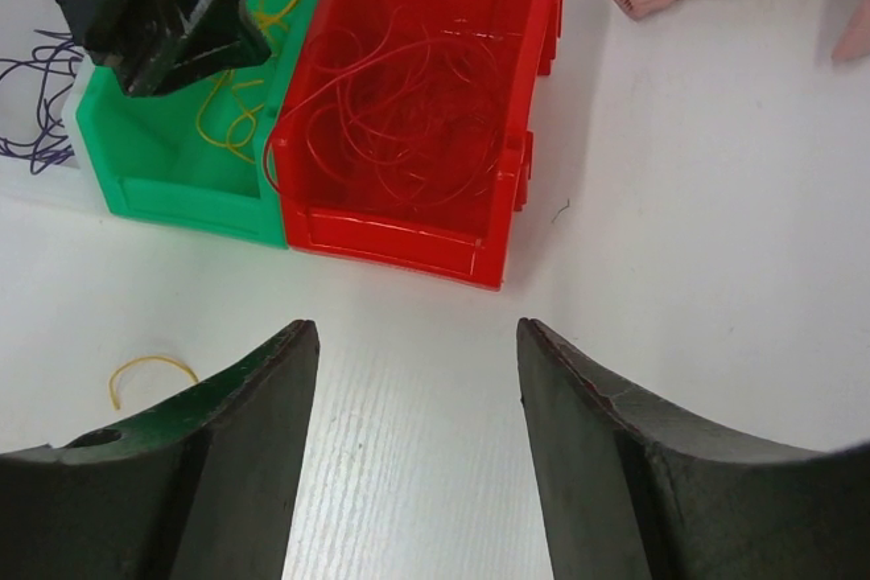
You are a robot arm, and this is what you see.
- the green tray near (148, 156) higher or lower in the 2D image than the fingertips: Higher.
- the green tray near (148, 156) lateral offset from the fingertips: 0.17 m left.
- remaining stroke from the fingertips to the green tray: 0.19 m.
